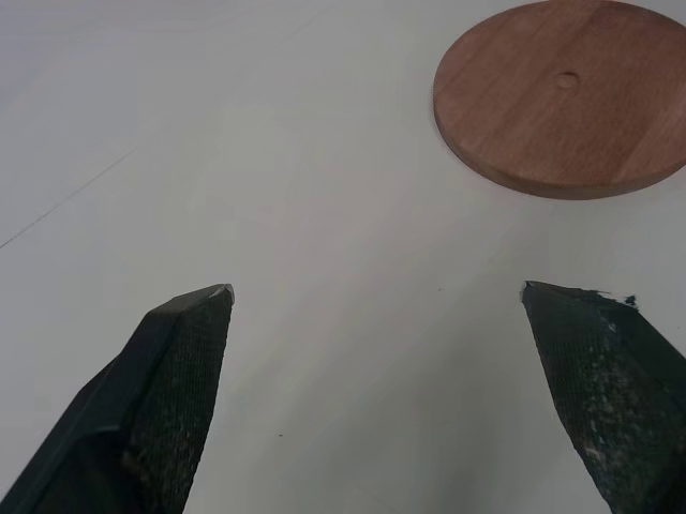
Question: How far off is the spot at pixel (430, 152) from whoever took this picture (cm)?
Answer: I'd estimate 22.0 cm.

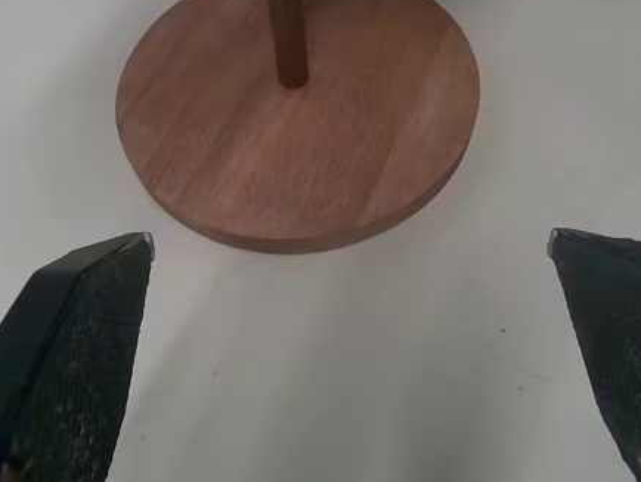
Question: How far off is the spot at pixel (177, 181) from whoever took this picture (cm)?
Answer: I'd estimate 19.5 cm.

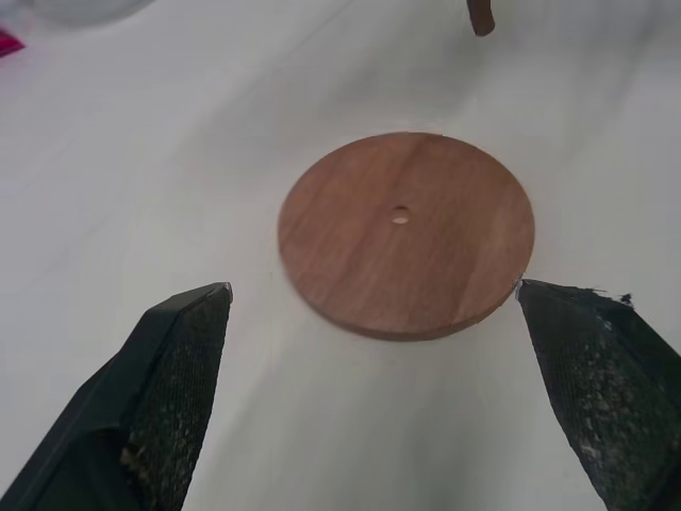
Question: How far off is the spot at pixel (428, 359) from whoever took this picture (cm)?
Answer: I'd estimate 19.1 cm.

